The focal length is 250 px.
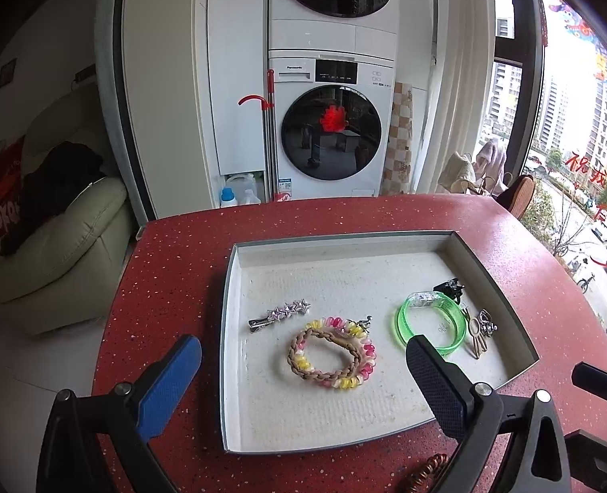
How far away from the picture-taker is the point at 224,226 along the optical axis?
0.362 meters

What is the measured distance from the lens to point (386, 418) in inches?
6.02

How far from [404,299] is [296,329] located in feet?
0.398

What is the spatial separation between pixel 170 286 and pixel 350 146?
1.119 m

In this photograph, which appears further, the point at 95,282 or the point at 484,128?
the point at 484,128

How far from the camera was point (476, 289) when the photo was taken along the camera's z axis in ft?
0.819

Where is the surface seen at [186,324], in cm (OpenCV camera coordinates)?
(-12.2, 7.9, 22.7)

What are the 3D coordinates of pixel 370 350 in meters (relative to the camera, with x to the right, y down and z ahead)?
(0.058, 0.088, 0.193)

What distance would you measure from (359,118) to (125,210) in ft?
3.717

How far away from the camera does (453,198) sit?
45.2cm

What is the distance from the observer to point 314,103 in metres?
0.993

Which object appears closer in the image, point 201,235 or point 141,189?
point 201,235

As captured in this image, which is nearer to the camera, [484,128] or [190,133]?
[190,133]

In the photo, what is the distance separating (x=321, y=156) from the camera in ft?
3.847

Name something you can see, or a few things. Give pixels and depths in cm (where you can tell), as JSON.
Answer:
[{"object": "grey tray", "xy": [228, 352], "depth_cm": 18.4}, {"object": "star hair clip", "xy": [279, 314], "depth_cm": 23.0}, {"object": "cream sofa", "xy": [61, 239]}, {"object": "green bangle", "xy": [430, 323]}, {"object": "washing machine", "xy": [332, 132], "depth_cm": 109.8}]

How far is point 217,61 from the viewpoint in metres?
0.806

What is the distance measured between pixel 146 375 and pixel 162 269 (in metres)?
0.258

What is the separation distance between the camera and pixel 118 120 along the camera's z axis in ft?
2.015
